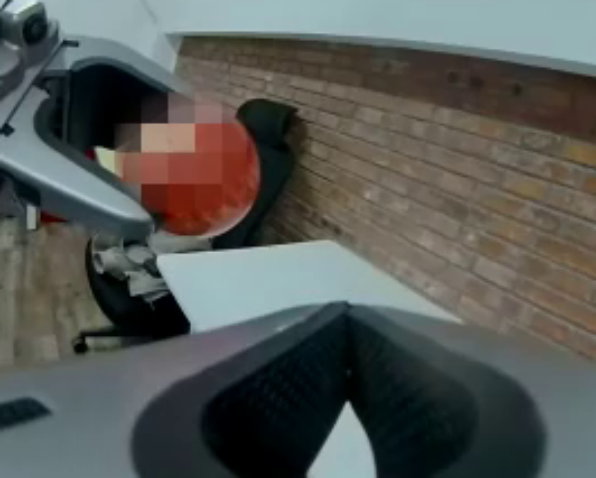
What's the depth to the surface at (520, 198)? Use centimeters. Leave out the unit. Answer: 70.2
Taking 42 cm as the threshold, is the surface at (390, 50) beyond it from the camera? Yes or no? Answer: yes
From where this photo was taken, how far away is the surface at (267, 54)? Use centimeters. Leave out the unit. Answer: 143.7
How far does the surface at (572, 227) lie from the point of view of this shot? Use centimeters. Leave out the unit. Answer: 62.0
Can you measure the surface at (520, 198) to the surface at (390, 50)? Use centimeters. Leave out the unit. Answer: 61.5
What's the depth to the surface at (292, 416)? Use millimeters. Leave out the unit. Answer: 101
